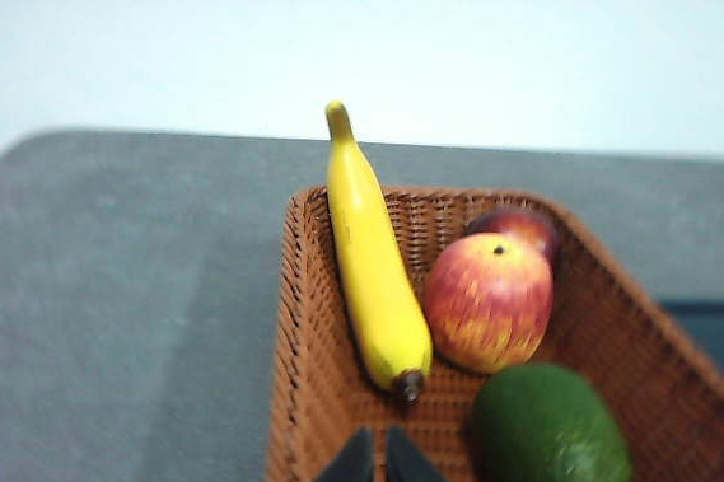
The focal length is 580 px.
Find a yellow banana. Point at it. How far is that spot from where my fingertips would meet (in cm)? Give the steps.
Where the fingertips would meet: pixel (384, 444), depth ≈ 12.3 cm
Yellow banana: pixel (391, 330), depth ≈ 28.6 cm
Ahead = object depth − fingertip depth = 28.6 − 12.3 = 16.3 cm
Right of the fingertips ≈ 0.5 cm
Down from the fingertips ≈ -1.8 cm
Distance = √(ahead² + right² + down²) = √(16.3² + 0.5² + (-1.8)²) = 16.4 cm
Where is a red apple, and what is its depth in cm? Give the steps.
Position in the image: (490, 285)
Opposite edges: (475, 370), (498, 234)
Apparent size = √((498 − 475)² + (370 − 234)²) = 138 px
Real size ≈ 7.6 cm
Depth = focal length × real size ÷ apparent size = 580 × 7.6 ÷ 138 = 31.9 cm
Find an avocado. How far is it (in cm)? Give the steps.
Position in the image: (546, 435)
Opposite edges: (473, 438), (622, 438)
Apparent size = 622 − 473 = 149 px
Real size ≈ 6.1 cm
Depth = focal length × real size ÷ apparent size = 580 × 6.1 ÷ 149 = 23.7 cm
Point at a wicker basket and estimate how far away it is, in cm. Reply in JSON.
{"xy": [682, 464], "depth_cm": 25.0}
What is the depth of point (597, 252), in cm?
34.9
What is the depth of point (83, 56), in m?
0.622
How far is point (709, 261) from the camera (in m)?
0.509
